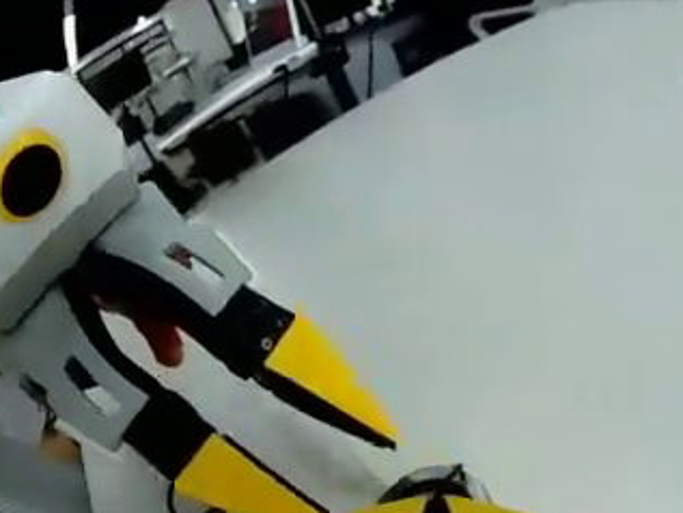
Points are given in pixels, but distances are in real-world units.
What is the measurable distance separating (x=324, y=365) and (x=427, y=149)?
0.314 meters

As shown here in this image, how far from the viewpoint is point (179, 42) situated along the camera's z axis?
4277 millimetres

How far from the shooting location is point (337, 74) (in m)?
0.757

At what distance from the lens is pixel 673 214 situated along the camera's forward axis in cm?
20.2

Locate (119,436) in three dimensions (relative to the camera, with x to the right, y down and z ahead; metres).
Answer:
(-0.070, 0.052, 0.120)

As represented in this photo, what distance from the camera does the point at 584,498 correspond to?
0.392ft

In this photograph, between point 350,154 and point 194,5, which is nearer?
point 350,154

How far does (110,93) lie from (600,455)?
3.850 metres

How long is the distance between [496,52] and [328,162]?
0.374 meters

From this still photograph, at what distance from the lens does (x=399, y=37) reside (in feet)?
6.309

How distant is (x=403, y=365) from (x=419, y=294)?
50mm

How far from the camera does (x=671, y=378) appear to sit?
0.443 ft

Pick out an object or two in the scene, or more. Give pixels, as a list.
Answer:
- wheel [429,481]

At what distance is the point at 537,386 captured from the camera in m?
0.165

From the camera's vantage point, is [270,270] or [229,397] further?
[270,270]

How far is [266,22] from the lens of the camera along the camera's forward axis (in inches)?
28.03

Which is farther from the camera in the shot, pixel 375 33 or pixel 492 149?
pixel 375 33

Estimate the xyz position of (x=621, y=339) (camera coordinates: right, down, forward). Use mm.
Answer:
(115, 35, 161)
